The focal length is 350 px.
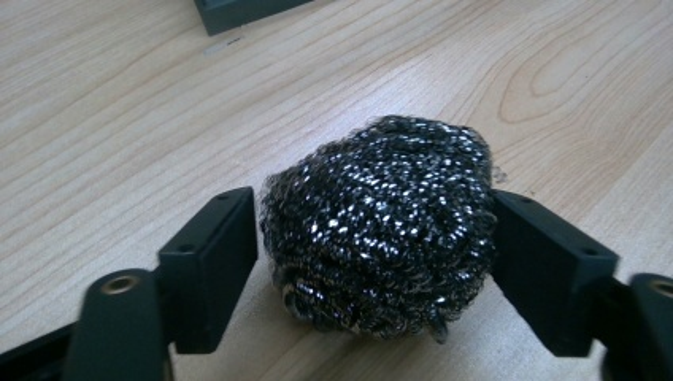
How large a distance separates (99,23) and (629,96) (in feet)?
0.798

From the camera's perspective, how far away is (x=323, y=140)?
138 millimetres

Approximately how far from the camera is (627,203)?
0.428 feet

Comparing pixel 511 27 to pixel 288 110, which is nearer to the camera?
pixel 288 110

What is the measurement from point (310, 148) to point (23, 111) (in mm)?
118

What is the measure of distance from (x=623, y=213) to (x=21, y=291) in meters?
0.213

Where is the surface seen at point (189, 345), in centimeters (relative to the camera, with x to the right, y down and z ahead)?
(-2.9, 3.0, 6.7)

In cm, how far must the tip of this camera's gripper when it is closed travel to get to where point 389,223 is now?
3.8

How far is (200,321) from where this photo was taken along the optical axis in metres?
0.065

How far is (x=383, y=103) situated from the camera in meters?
0.145

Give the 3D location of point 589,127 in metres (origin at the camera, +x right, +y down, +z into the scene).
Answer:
(0.107, -0.027, 0.144)

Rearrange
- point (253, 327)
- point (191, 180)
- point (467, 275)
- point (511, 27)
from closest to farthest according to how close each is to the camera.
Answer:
point (467, 275)
point (253, 327)
point (191, 180)
point (511, 27)

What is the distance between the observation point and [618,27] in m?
0.168

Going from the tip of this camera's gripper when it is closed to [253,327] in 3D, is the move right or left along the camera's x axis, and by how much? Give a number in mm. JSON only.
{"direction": "left", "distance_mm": 36}

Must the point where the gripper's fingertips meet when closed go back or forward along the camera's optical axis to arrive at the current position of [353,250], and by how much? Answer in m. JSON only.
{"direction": "back", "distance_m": 0.038}

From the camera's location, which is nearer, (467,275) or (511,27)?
(467,275)

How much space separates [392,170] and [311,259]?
1.11 inches

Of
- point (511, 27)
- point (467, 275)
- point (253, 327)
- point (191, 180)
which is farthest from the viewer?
point (511, 27)

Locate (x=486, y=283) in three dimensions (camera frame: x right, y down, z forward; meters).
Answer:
(0.051, 0.031, 0.116)

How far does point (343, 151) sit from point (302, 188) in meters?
0.012

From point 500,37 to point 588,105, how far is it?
1.96 inches

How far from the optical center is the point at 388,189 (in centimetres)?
7.8

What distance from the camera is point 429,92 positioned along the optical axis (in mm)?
149

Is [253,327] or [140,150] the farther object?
[140,150]

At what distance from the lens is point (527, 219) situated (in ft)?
0.240

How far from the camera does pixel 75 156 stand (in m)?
0.132

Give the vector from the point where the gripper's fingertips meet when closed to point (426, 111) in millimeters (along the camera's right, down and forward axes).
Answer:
(28, -41, 31)
